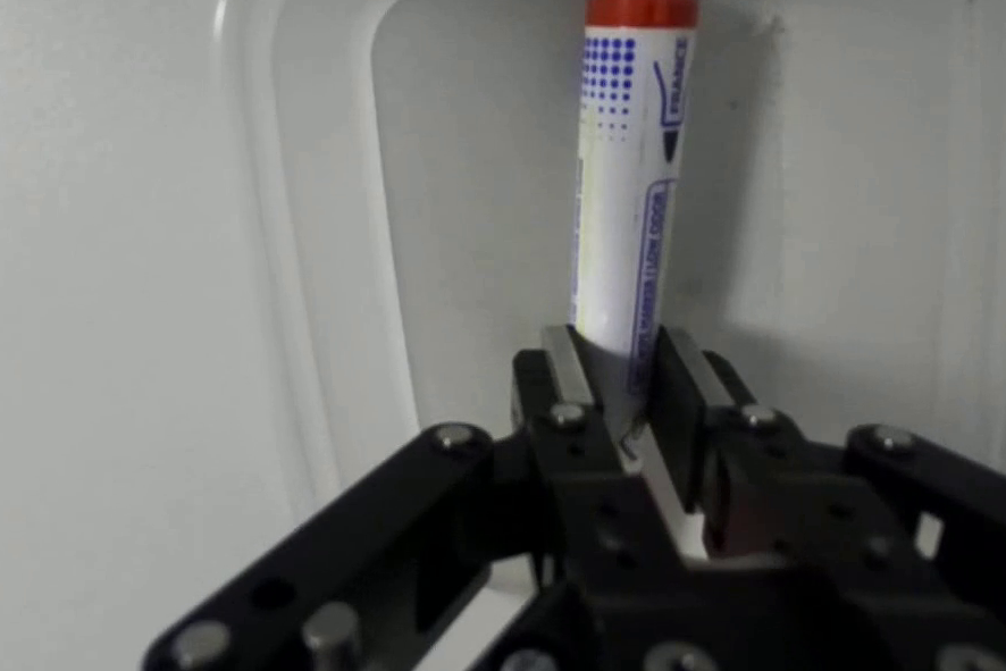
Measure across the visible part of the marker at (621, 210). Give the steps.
Physical span ≈ 1.8 cm
Edges: (575, 207), (672, 215)
Apparent span = √((672 − 575)² + (215 − 207)²) = 97 px
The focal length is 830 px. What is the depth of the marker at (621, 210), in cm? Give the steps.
Distance = focal length × physical span / apparent span = 830 × 1.8 / 97 = 15.4 cm
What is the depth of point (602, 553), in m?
0.093
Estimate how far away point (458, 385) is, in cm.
19.1
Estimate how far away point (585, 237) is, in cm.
15.9
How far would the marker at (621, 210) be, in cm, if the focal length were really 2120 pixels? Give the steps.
Distance = focal length × physical span / apparent span = 2120 × 1.8 / 97 = 39.3 cm
